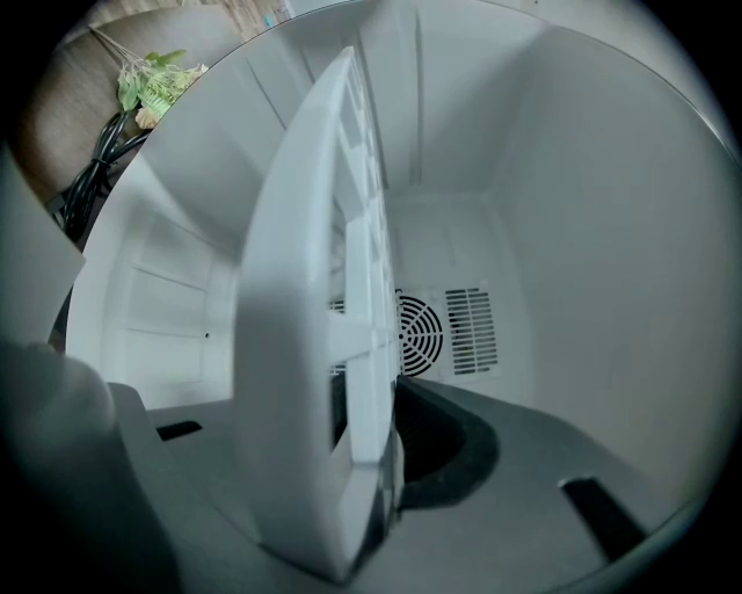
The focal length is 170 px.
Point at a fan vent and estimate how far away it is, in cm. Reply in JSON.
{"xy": [419, 330], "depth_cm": 16.1}
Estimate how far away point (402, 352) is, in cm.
15.9
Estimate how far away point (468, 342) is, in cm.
15.7
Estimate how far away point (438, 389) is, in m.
0.072
